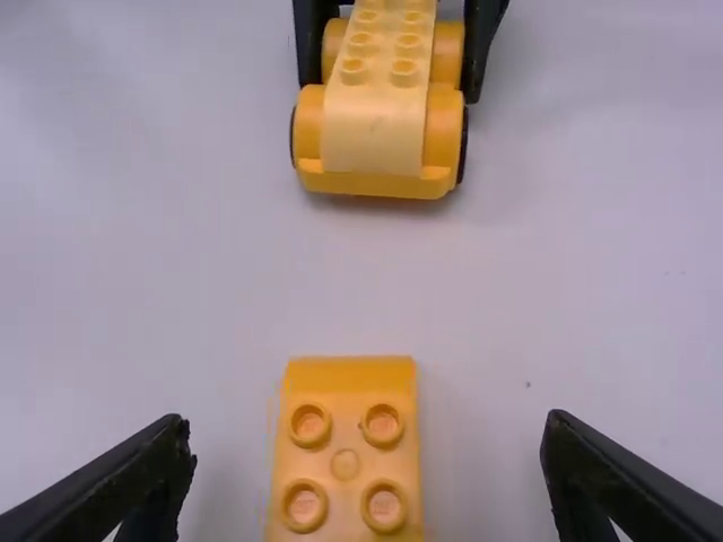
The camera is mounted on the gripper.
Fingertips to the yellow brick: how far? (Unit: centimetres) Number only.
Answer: 0.7
